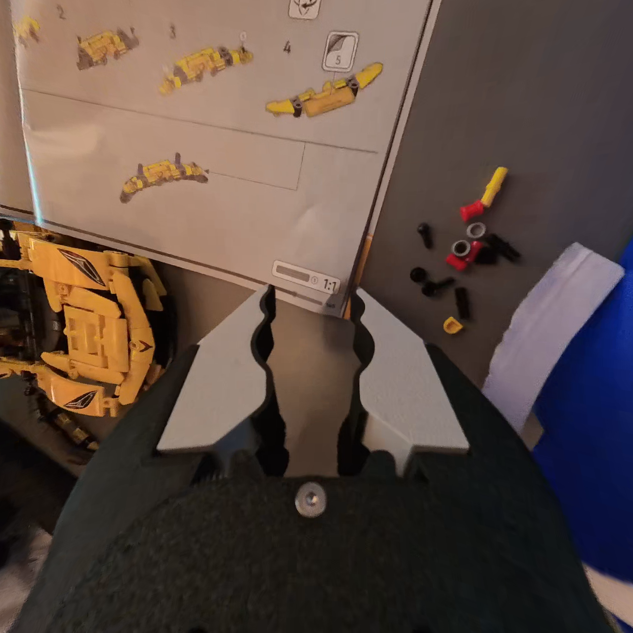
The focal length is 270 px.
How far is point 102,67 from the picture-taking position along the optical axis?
0.534 ft

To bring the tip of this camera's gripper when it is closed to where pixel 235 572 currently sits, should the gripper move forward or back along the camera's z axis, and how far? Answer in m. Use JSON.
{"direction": "back", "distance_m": 0.111}

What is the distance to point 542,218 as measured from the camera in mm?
120

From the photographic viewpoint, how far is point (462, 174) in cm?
12.7

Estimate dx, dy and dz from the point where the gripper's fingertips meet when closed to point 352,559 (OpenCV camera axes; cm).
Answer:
(0.7, 5.4, -11.0)

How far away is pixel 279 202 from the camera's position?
158 millimetres

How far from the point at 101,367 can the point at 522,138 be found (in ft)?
0.91

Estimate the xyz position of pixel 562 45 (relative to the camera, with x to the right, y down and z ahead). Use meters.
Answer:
(0.098, -0.108, 0.106)

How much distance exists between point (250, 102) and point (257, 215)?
0.196 feet

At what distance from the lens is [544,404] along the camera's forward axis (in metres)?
0.12

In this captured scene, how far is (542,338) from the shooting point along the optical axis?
0.12 metres

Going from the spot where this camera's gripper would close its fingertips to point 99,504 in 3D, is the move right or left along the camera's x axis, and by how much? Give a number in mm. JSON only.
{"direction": "left", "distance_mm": 42}

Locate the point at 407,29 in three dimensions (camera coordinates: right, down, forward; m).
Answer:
(0.041, -0.130, 0.120)

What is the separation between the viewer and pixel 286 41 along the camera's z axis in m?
0.14

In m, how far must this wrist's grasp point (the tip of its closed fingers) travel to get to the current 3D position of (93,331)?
0.16

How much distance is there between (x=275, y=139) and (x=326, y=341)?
121 mm

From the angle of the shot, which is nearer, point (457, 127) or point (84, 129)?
point (457, 127)

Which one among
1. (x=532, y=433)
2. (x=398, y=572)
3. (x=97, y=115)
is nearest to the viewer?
(x=398, y=572)

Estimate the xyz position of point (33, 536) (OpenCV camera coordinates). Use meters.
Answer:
(-0.381, 0.297, 0.357)

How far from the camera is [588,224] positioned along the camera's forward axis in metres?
0.12

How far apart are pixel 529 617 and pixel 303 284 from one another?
0.478ft

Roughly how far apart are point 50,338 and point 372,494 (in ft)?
0.82

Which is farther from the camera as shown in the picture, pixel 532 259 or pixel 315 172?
pixel 315 172

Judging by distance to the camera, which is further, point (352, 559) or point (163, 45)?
point (163, 45)

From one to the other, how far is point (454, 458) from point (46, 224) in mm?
299

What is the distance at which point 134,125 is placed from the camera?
0.17m

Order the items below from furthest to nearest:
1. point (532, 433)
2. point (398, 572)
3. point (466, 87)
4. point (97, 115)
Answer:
1. point (97, 115)
2. point (532, 433)
3. point (466, 87)
4. point (398, 572)
